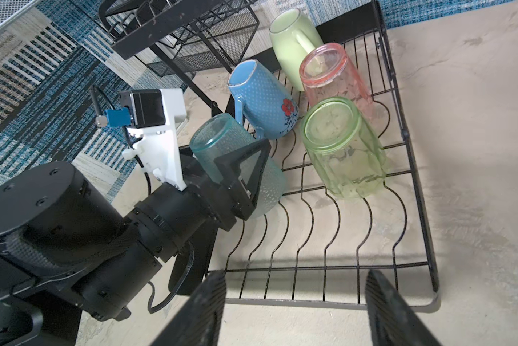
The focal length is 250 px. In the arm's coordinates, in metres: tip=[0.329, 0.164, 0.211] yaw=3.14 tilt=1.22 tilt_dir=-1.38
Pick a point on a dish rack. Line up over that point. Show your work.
Dish rack: at (308, 302)
Spot straight below the gripper: (392, 338)
Gap right in the image: about -0.082 m
Gap up in the image: about 0.032 m
Image right, in the arm's axes = (cos(yaw), sin(yaw)) = (cos(3.14), sin(3.14)) = (-1.000, 0.002)
Image up, in the arm's axes = (-sin(yaw), cos(yaw)) = (-0.002, -1.000)
Move = gap right * image right + gap up * image up = -0.082 * (-1.000, 0.002) + 0.032 * (-0.002, -1.000) = (0.082, -0.032) m
New position = tip + move = (0.329, 0.164) + (0.082, -0.032) = (0.411, 0.132) m
Length of the move = sqrt(0.082^2 + (-0.032)^2) = 0.088 m
Lined up before the move (within 0.02 m)? 0.088 >= 0.02, so no
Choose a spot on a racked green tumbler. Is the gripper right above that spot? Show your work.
Racked green tumbler: at (342, 150)
Spot straight below the gripper: (392, 338)
Gap right in the image: about 0.005 m, ignoring height (the point only appears left of the landing spot because of the viewpoint)
Gap up in the image: about 0.129 m
Image right, in the arm's axes = (cos(yaw), sin(yaw)) = (cos(3.14), sin(3.14)) = (-1.000, 0.002)
Image up, in the arm's axes = (-sin(yaw), cos(yaw)) = (-0.002, -1.000)
Move = gap right * image right + gap up * image up = 0.005 * (-1.000, 0.002) + 0.129 * (-0.002, -1.000) = (-0.005, -0.129) m
New position = tip + move = (0.329, 0.164) + (-0.005, -0.129) = (0.324, 0.035) m
Length of the move = sqrt((-0.005)^2 + (-0.129)^2) = 0.129 m
Lined up (within 0.02 m)? 0.129 >= 0.02, so no
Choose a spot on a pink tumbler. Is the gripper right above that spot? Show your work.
Pink tumbler: at (330, 79)
Spot straight below the gripper: (392, 338)
Gap right in the image: about 0.006 m, ignoring height (the point only appears left of the landing spot because of the viewpoint)
Gap up in the image: about 0.226 m
Image right, in the arm's axes = (cos(yaw), sin(yaw)) = (cos(3.14), sin(3.14)) = (-1.000, 0.002)
Image up, in the arm's axes = (-sin(yaw), cos(yaw)) = (-0.002, -1.000)
Move = gap right * image right + gap up * image up = 0.006 * (-1.000, 0.002) + 0.226 * (-0.002, -1.000) = (-0.006, -0.226) m
New position = tip + move = (0.329, 0.164) + (-0.006, -0.226) = (0.323, -0.062) m
Length of the move = sqrt((-0.006)^2 + (-0.226)^2) = 0.226 m
Lined up (within 0.02 m)? 0.226 >= 0.02, so no
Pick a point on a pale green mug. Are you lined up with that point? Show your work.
Pale green mug: at (289, 40)
Spot straight below the gripper: (392, 338)
Gap right in the image: about -0.046 m
Gap up in the image: about 0.335 m
Image right, in the arm's axes = (cos(yaw), sin(yaw)) = (cos(3.14), sin(3.14)) = (-1.000, 0.002)
Image up, in the arm's axes = (-sin(yaw), cos(yaw)) = (-0.002, -1.000)
Move = gap right * image right + gap up * image up = -0.046 * (-1.000, 0.002) + 0.335 * (-0.002, -1.000) = (0.045, -0.335) m
New position = tip + move = (0.329, 0.164) + (0.045, -0.335) = (0.374, -0.171) m
Length of the move = sqrt(0.045^2 + (-0.335)^2) = 0.338 m
Lined up (within 0.02 m)? 0.338 >= 0.02, so no
